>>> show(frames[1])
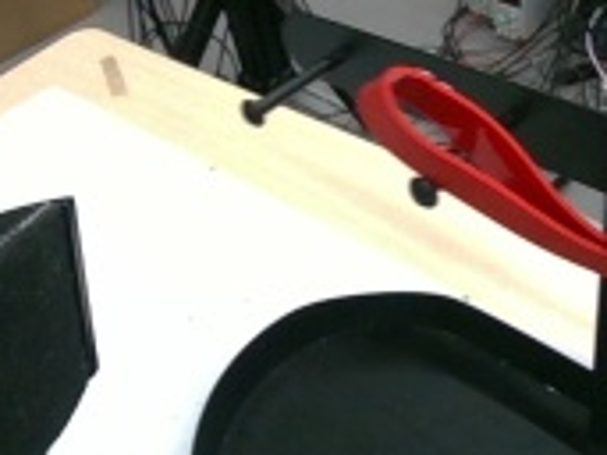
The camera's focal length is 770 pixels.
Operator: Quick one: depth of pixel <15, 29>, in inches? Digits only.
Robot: 76.5
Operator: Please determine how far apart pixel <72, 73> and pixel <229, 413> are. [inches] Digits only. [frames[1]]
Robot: 15.6
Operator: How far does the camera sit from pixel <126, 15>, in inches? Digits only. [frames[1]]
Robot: 79.8
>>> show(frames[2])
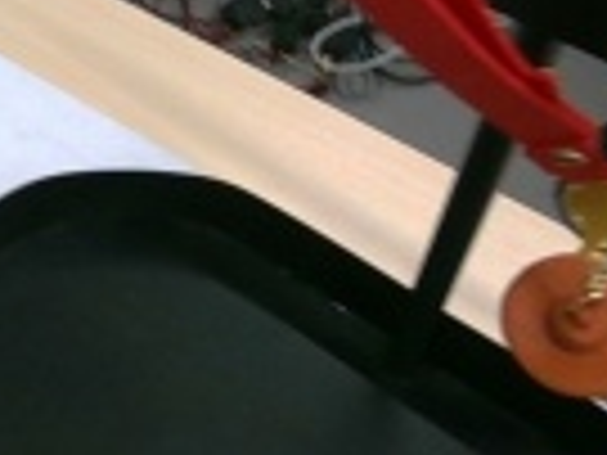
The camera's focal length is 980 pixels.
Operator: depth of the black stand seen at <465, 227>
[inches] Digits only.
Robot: 11.7
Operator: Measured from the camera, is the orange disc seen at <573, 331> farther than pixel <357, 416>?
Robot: No.
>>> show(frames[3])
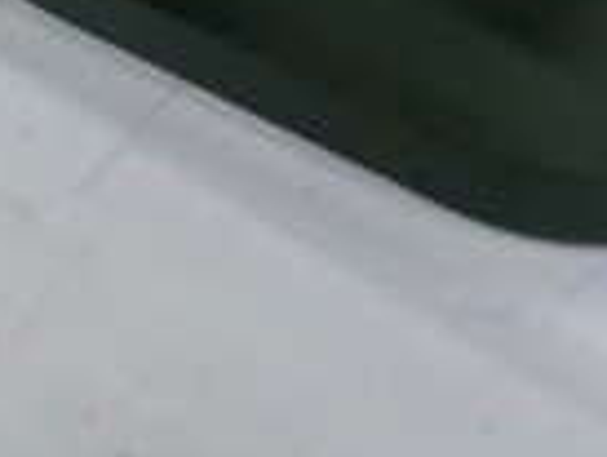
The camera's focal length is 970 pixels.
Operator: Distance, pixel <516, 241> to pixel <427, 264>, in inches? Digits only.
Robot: 0.9
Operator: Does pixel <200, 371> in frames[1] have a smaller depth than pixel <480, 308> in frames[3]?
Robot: No.
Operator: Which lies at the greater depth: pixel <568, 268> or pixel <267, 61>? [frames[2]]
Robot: pixel <267, 61>
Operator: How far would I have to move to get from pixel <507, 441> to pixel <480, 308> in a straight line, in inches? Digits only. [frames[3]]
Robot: 1.3
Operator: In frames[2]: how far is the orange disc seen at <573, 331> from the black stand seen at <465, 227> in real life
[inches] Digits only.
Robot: 1.5
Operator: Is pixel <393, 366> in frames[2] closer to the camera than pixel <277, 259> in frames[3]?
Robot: No.
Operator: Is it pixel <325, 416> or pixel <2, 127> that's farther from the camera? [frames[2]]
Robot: pixel <2, 127>
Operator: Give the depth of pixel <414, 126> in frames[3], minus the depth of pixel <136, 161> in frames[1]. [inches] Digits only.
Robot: -11.4
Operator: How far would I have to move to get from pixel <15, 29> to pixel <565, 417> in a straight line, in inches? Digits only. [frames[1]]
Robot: 74.5
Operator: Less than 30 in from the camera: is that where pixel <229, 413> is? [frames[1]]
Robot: Yes.
